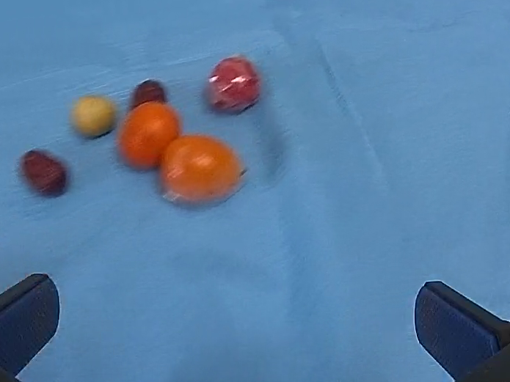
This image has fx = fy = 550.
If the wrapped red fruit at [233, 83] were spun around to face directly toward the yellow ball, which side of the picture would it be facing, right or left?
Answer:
Left
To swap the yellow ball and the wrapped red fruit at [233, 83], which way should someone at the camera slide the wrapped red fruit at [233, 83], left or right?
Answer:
Left
